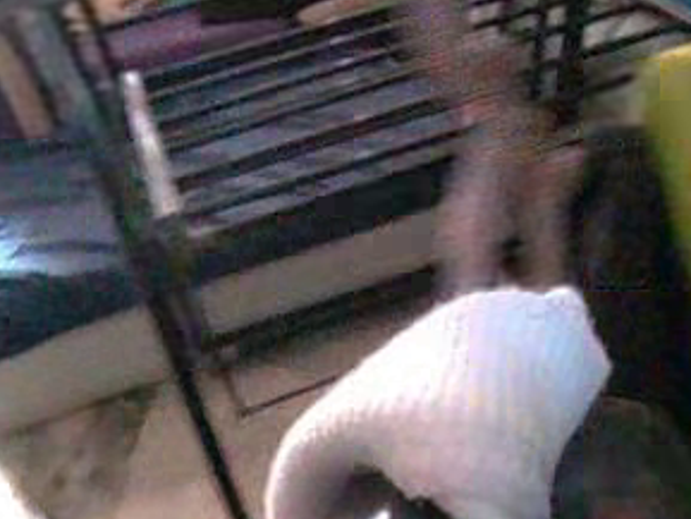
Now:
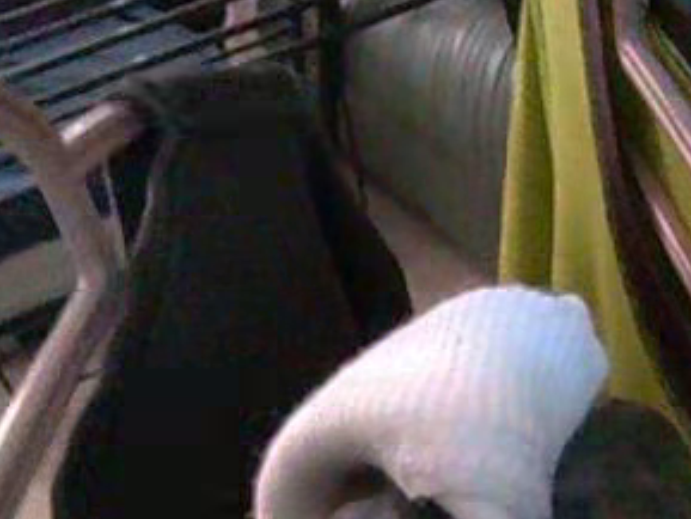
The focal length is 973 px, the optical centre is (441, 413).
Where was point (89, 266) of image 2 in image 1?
hidden
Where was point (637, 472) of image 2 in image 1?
on the gripper
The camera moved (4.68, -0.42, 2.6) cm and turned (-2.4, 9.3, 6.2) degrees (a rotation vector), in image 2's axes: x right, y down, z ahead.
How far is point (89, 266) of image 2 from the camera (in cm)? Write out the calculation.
Match in image 1: hidden, so can't triangulate
Depth: about 18.8 cm
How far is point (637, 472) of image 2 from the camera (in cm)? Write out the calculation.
Match in image 1: it moves with the camera, so can't triangulate
Depth: about 7.4 cm
